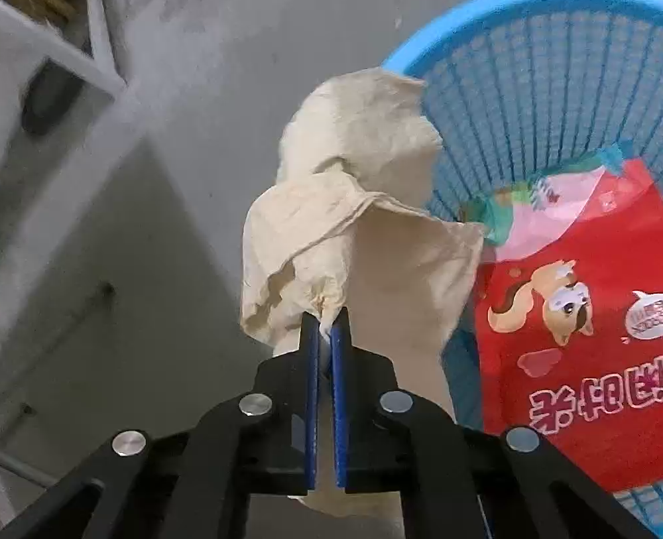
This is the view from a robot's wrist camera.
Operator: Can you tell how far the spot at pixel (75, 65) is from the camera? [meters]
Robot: 0.534
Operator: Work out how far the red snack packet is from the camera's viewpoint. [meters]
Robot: 0.172
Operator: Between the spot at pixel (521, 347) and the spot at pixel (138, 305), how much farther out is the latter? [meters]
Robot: 0.299
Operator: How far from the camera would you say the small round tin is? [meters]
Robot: Can't see any small round tin
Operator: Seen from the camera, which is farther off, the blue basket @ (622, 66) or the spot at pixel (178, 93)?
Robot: spot at pixel (178, 93)
